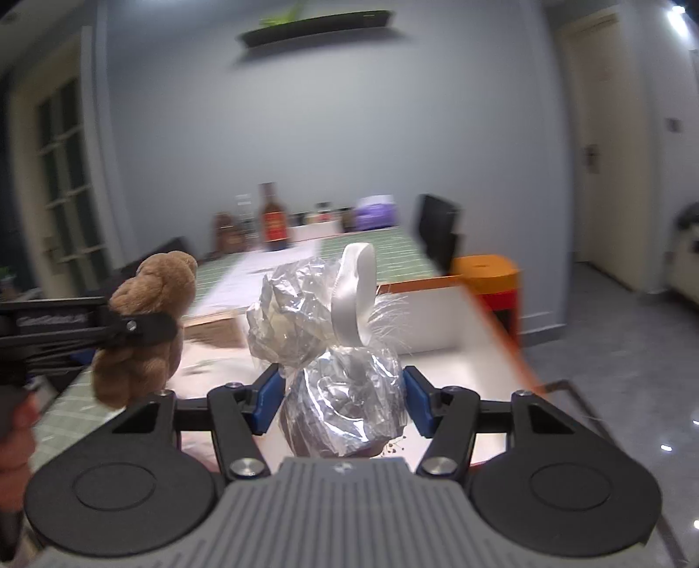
Which one is less deep in the scene, pixel (x=302, y=199) or pixel (x=323, y=351)?
Pixel (x=323, y=351), by the look of it.
Is pixel (x=568, y=249) nearer to the camera than pixel (x=151, y=303), or the other way round?
Should be pixel (x=151, y=303).
Compute the norm of the vector from pixel (x=568, y=249) to pixel (x=302, y=199). Roughly is fine.
Roughly 1.3 m.
depth from camera for pixel (x=382, y=198)
Roughly is fine.
1.2 m from the camera.
Checking: how far is pixel (x=312, y=145) from my camera right now? Roughly is fine.
The depth is 1.2 m.
